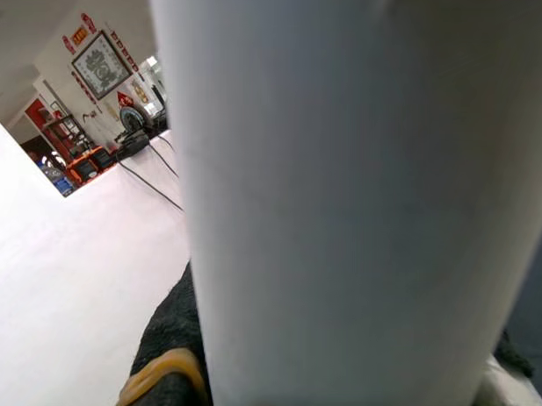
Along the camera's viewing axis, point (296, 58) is 0.039 m out.
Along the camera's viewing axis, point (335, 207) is 0.043 m out.
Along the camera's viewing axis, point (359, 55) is 0.038 m out.
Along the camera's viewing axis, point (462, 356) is 0.052 m out.
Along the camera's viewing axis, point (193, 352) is 0.067 m out.
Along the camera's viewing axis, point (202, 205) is 0.051 m out.
